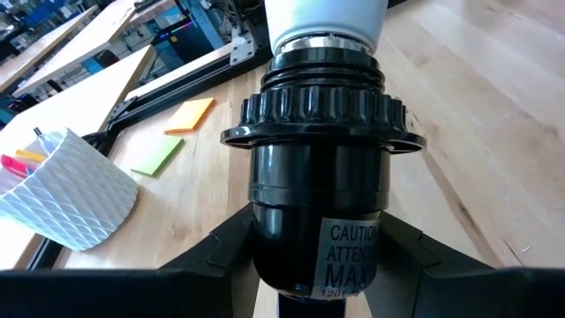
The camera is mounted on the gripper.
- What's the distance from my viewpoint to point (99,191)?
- roughly 36 cm
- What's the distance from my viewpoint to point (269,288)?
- roughly 25 cm
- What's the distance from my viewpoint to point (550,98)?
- roughly 25 cm
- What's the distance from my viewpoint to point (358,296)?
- roughly 21 cm
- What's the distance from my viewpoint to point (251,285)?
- roughly 8 cm
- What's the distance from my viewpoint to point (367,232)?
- roughly 7 cm
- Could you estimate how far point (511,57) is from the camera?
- roughly 30 cm
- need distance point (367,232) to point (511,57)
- roughly 34 cm
